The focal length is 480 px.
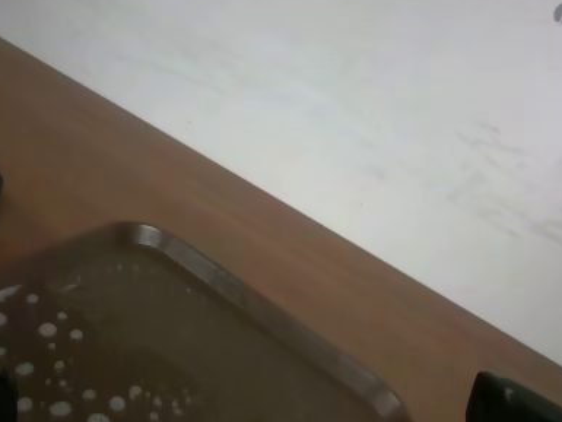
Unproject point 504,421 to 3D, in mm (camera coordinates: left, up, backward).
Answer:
(-39, -37, -85)

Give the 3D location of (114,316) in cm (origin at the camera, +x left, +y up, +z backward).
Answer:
(12.2, -7.7, -33.7)

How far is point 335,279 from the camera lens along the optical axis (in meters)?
0.54

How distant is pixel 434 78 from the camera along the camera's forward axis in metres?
0.57

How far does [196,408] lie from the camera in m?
0.30

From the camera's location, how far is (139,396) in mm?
288

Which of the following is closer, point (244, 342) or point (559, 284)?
point (244, 342)

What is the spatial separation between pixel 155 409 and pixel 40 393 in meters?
0.07

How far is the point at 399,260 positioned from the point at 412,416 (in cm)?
26.6

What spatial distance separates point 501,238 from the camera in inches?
23.41

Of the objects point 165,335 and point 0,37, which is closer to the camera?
point 165,335

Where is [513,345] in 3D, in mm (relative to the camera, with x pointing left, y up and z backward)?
(-281, -164, -599)

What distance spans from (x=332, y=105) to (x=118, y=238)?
328mm

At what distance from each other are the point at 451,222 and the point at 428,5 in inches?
10.11

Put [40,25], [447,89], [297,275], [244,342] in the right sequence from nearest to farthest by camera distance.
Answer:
[244,342] < [297,275] < [447,89] < [40,25]

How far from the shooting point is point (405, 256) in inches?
25.02

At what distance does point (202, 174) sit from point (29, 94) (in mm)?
251

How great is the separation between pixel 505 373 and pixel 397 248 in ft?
0.61

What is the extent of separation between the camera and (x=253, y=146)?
657mm

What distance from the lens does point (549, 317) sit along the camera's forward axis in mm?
602

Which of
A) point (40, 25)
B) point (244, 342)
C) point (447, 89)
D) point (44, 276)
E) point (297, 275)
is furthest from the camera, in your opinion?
point (40, 25)

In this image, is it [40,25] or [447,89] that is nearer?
[447,89]

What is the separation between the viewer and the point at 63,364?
282mm
